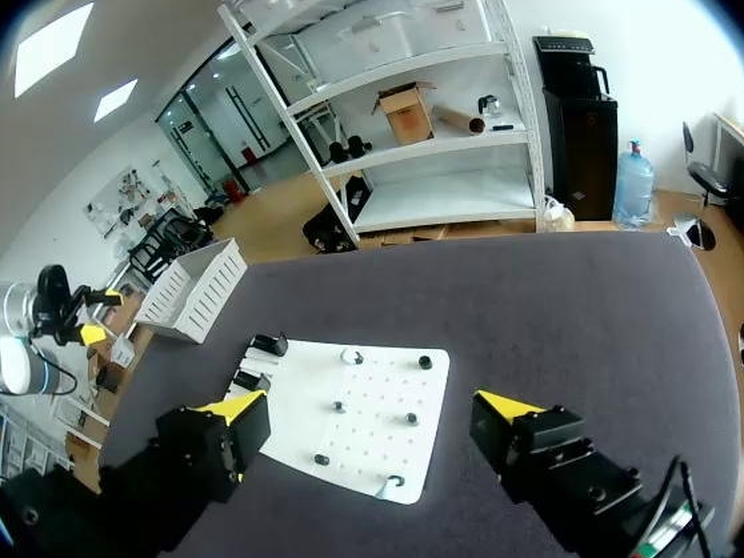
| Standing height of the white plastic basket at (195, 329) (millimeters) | 78 |
